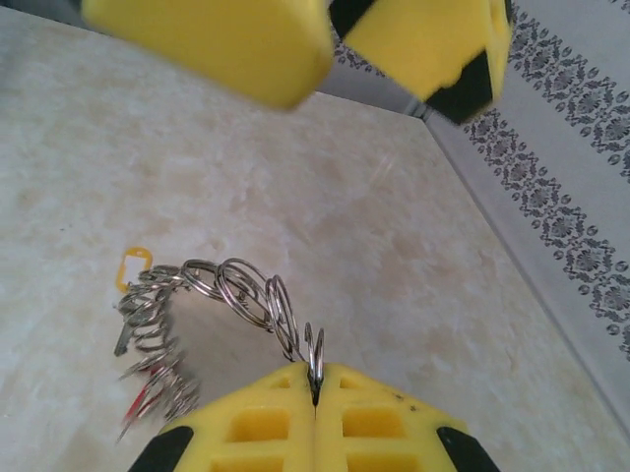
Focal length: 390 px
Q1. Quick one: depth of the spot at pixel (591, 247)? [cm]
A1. 52.3 cm

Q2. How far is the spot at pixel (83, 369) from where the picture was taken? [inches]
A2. 10.6 in

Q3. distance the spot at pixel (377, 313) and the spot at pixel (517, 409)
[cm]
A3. 17.7 cm

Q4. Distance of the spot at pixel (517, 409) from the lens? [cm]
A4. 40.0 cm

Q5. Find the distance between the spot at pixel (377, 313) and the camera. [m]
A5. 0.409 m

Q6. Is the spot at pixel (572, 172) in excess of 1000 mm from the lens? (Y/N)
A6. N

